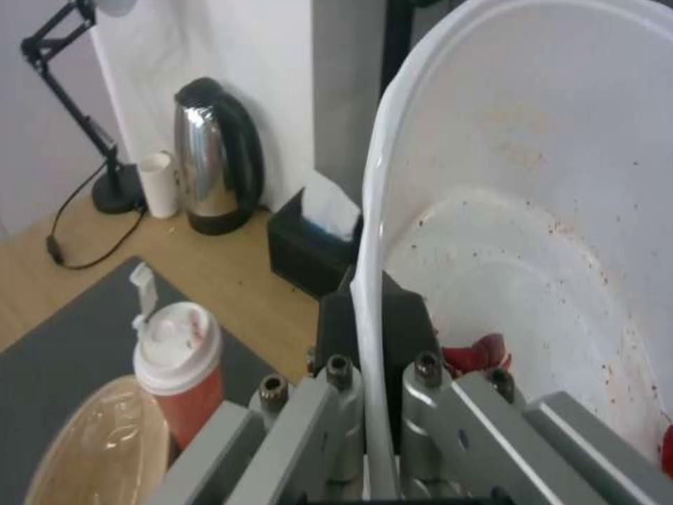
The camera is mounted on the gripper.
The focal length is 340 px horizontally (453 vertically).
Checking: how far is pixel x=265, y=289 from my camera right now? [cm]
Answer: 68.8 cm
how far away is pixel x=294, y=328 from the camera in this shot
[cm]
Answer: 63.3 cm
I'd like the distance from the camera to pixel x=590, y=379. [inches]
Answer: 7.3 in
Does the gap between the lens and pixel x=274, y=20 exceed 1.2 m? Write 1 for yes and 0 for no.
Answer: 0
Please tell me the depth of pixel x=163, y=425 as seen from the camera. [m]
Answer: 0.438 m
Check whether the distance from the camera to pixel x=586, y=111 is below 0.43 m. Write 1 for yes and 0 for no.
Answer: 1
